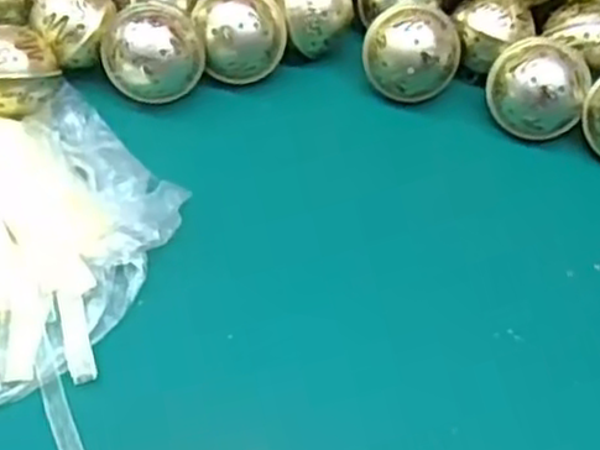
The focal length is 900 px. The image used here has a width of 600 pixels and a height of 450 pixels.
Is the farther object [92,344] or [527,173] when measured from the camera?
[527,173]

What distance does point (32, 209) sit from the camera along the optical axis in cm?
51.0

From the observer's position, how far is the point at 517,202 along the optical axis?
22.17 inches

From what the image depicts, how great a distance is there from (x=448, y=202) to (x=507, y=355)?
108 mm

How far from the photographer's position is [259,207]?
541 millimetres

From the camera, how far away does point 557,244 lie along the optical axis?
21.49 inches

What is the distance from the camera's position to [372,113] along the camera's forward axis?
60.5 cm

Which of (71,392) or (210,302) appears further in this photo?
(210,302)

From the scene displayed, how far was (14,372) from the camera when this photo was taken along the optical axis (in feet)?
1.494

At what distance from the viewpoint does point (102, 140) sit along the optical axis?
570 mm

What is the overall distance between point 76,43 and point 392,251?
250 mm

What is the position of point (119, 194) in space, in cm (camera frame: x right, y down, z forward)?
(-10.8, -1.8, 53.4)

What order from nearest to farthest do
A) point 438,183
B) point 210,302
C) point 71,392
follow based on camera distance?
point 71,392, point 210,302, point 438,183

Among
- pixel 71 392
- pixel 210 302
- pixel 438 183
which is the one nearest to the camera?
pixel 71 392

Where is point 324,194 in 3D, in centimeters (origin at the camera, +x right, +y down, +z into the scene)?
(1.5, -1.9, 55.2)

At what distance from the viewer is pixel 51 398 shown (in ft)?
1.479

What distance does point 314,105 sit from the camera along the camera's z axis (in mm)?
608

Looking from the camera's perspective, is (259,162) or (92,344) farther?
(259,162)

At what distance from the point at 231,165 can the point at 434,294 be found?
15.2 centimetres

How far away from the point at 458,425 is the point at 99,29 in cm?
34.0

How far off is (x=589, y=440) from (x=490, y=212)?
0.152 m

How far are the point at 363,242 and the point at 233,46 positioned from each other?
6.45 inches

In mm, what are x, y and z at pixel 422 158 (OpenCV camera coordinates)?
(79, -43, 579)
